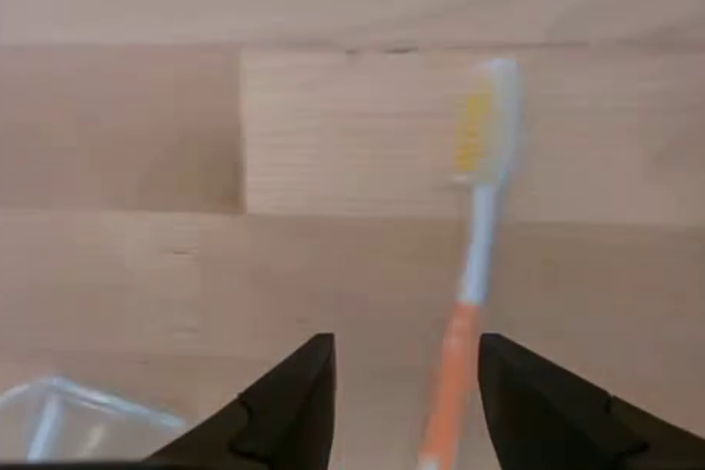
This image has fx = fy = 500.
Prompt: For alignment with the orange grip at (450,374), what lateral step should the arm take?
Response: Right: 0.015 m.

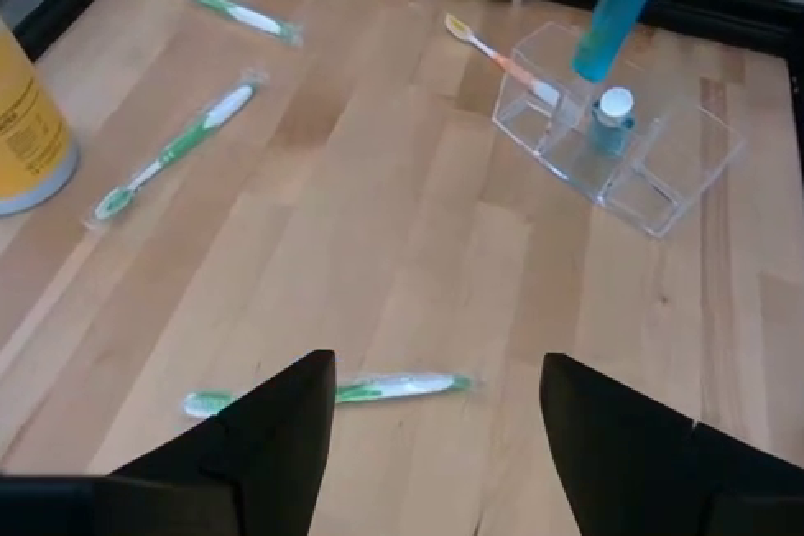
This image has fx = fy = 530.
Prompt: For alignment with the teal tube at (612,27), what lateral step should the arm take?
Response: Right: 0.136 m.

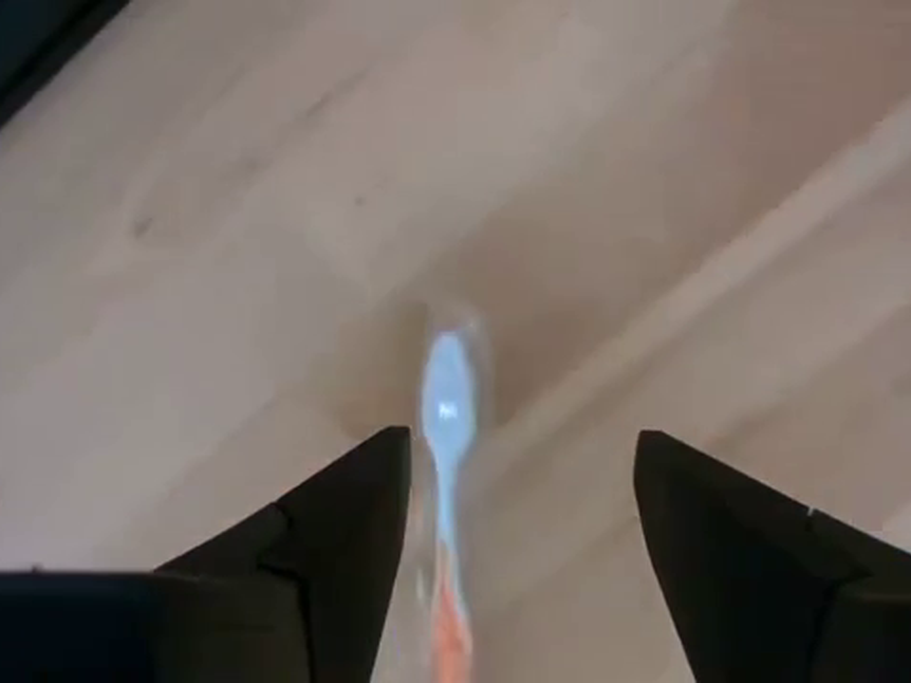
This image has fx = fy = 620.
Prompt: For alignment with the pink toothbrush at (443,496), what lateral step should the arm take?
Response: Left: 0.016 m.

